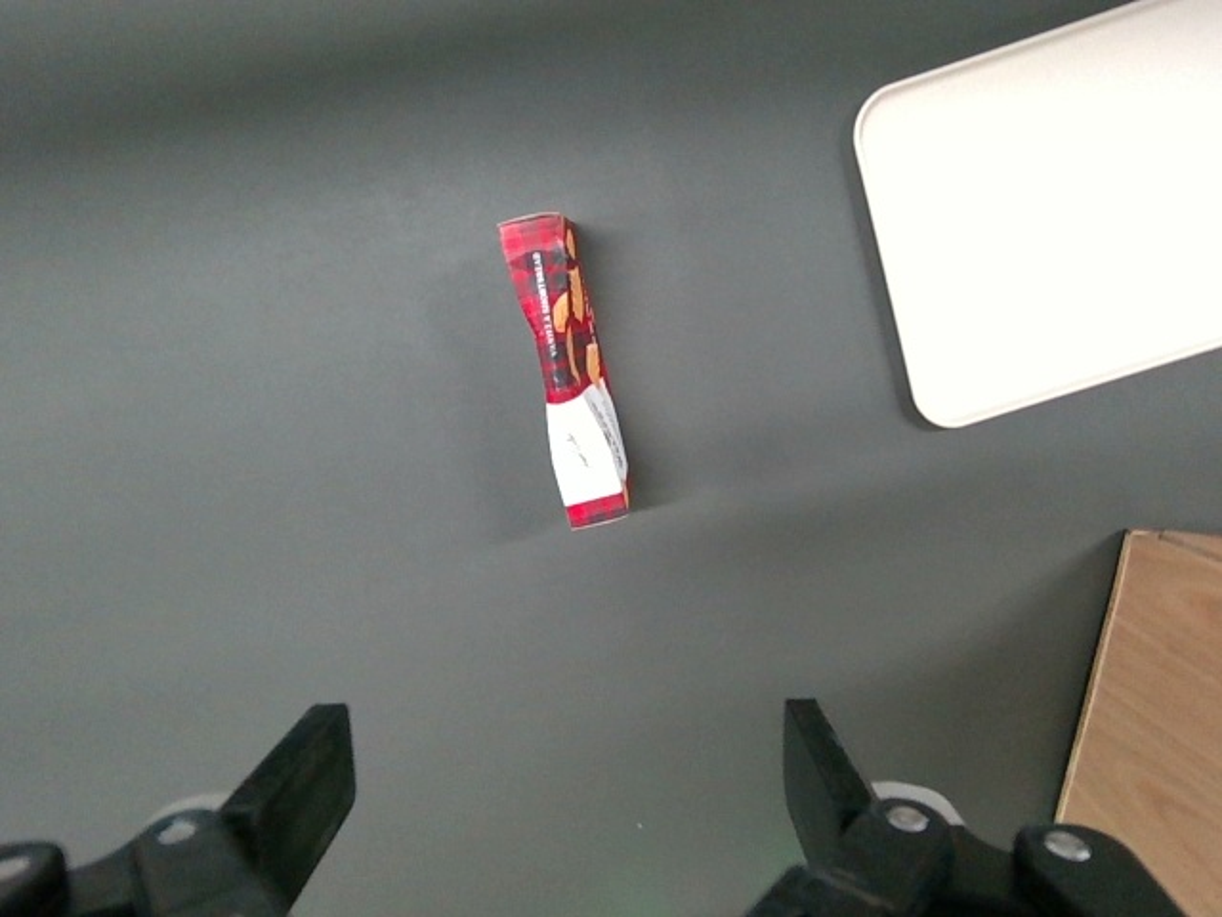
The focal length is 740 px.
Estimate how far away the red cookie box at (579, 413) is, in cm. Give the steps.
Actual size ~ 21.7 cm
Opposite edges: (532, 214), (605, 523)
Size in pixels = sqrt((605 - 532)**2 + (523 - 214)**2) = 318 px
Depth = focal length * actual size / size in pixels = 740 * 21.7 / 318 = 50.5 cm
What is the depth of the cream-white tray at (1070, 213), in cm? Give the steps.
Actual size ~ 26.7 cm
Opposite edges: (1019, 42), (1119, 377)
Size in pixels = sqrt((1119 - 1019)**2 + (377 - 42)**2) = 350 px
Depth = focal length * actual size / size in pixels = 740 * 26.7 / 350 = 56.5 cm
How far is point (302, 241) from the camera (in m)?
0.563
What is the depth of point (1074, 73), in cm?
54.1
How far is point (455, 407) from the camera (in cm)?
59.3
